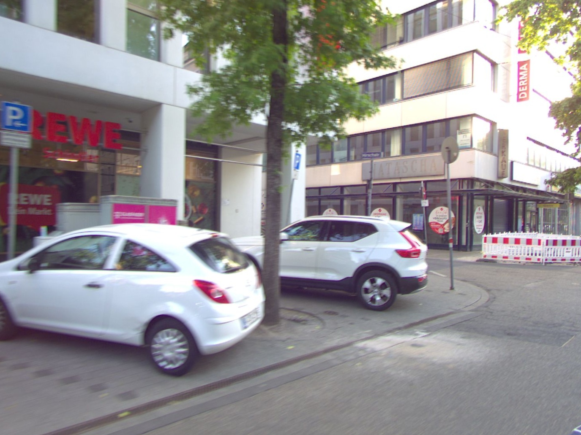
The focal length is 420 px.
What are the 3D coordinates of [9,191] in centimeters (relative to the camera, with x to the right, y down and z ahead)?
(-694, -62, 979)

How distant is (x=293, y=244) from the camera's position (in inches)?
326

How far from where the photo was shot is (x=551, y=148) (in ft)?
101

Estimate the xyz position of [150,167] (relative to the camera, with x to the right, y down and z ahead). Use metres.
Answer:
(-3.12, -1.07, 9.13)

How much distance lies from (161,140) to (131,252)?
4.59 metres

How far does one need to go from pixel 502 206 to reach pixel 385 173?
6957 mm

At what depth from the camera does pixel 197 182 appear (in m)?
13.7

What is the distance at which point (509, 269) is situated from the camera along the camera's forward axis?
14294mm

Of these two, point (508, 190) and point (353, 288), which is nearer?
point (353, 288)

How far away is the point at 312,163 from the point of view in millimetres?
28984

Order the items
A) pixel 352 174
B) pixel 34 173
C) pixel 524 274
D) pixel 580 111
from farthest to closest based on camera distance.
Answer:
pixel 352 174
pixel 580 111
pixel 524 274
pixel 34 173

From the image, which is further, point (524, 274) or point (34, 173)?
point (524, 274)

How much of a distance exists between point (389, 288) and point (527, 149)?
23.0 metres

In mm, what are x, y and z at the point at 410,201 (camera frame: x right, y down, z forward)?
(8437, -1072, 30643)

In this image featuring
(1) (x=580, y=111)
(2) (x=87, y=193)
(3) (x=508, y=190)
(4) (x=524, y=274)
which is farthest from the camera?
(3) (x=508, y=190)

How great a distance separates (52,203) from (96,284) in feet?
24.3

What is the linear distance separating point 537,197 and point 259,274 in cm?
2547

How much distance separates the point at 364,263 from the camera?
779cm

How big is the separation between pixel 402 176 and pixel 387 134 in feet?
14.5

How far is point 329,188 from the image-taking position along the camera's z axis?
31102mm

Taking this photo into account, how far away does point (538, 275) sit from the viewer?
12.9 m

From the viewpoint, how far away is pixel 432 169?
75.1ft

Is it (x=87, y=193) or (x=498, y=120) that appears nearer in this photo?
(x=87, y=193)
